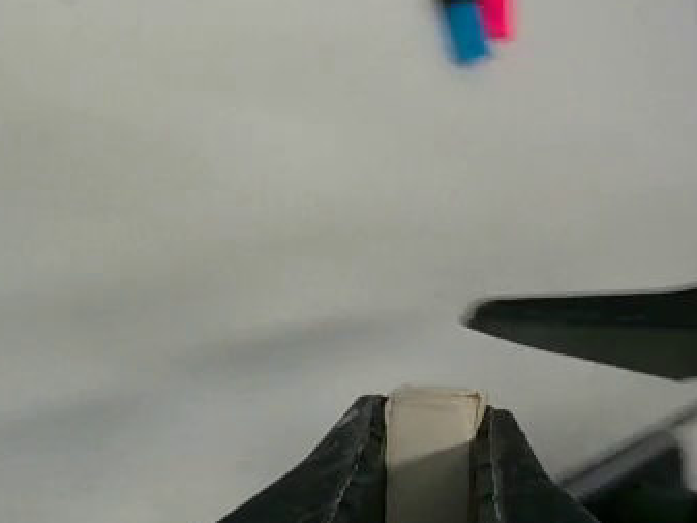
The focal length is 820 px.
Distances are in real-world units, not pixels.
The spot at pixel (433, 323) and the spot at pixel (596, 42) are 27.8 centimetres apart.
The spot at pixel (681, 13) and the spot at pixel (7, 519) are 64.9 centimetres apart.
The estimated depth of the spot at pixel (218, 27) from the camera is 38.0 centimetres.
Measured from the camera, the farther of the spot at pixel (596, 42) and the spot at pixel (406, 83) is the spot at pixel (596, 42).
The estimated distance from the spot at pixel (218, 27) to the spot at pixel (226, 54) is 1.2 centimetres.
Of the spot at pixel (226, 54) and the spot at pixel (7, 519), the lower depth value goes to the spot at pixel (7, 519).
The spot at pixel (433, 323) is at a depth of 46.0 centimetres.
